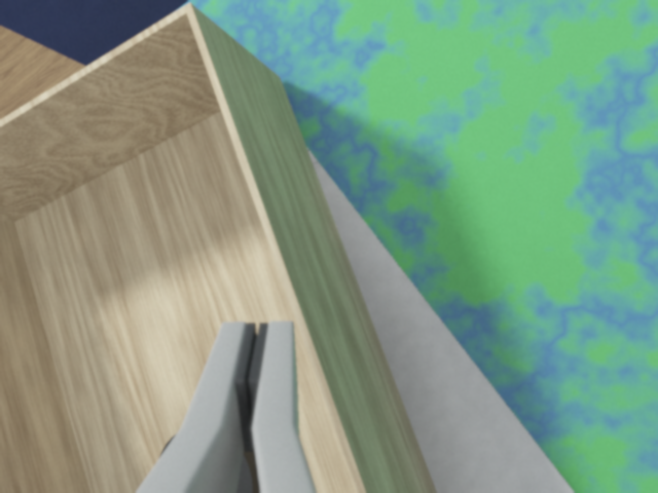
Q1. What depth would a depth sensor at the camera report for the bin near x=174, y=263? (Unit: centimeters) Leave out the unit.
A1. 27.5

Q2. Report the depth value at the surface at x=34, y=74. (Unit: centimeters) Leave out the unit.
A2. 114.1

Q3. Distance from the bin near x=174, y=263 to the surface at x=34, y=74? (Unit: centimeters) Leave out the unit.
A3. 108.9

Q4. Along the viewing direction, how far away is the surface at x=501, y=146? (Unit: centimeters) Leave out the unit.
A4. 23.1

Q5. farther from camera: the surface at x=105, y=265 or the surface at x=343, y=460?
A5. surface at x=105, y=265

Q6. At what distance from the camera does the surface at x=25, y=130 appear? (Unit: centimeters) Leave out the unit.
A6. 22.4

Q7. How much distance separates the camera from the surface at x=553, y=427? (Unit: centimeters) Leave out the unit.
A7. 22.1

